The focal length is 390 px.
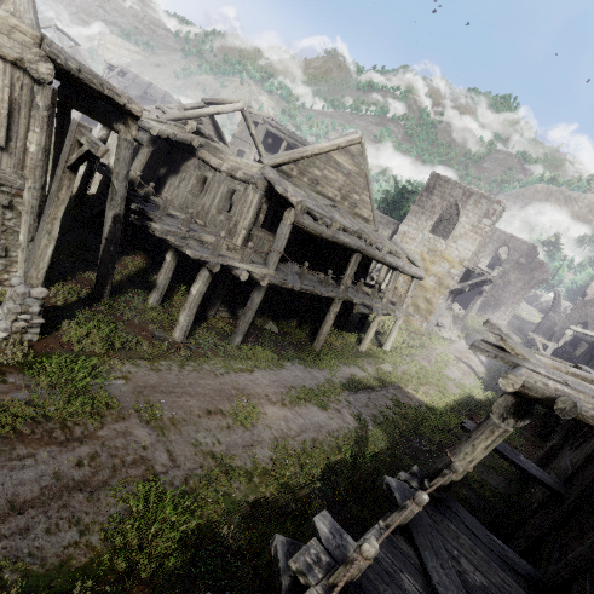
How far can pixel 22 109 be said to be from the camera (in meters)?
8.77

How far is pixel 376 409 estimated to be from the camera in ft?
45.9

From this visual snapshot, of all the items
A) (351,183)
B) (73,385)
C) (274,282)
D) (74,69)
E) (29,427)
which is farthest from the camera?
(351,183)

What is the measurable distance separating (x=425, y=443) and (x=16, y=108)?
15039mm

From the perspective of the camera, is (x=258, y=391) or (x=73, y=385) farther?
(x=258, y=391)

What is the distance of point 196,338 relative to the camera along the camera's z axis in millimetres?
12708

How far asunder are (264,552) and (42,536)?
3.37 metres

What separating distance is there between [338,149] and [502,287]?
135 ft

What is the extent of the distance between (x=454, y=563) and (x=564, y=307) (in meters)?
89.1

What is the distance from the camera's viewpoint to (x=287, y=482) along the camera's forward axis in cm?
834

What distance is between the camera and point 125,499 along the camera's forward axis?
6058mm

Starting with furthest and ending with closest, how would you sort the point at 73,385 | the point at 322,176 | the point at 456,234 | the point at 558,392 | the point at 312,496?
the point at 456,234, the point at 322,176, the point at 312,496, the point at 73,385, the point at 558,392

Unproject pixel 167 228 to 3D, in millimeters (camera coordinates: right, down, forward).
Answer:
(-4134, -2198, 12585)

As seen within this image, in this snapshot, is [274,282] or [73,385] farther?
[274,282]

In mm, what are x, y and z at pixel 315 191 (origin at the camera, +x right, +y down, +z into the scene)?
(802, -4507, 16839)

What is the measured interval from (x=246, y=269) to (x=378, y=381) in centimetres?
806

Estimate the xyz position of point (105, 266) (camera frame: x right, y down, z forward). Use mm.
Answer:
(-5578, -873, 11463)

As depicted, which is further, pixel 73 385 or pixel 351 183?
pixel 351 183

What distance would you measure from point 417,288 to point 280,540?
2818 centimetres

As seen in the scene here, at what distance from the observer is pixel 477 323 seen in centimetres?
4487

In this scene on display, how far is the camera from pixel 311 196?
15.6m

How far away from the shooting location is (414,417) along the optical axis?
48.9 feet

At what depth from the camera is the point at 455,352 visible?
29.1 m
